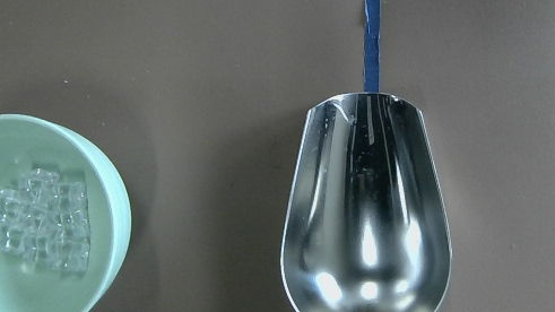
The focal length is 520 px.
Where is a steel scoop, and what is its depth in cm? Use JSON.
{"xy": [366, 230], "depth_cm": 31.4}
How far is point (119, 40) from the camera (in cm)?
35.9
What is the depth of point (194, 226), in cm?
35.3
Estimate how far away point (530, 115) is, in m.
0.327
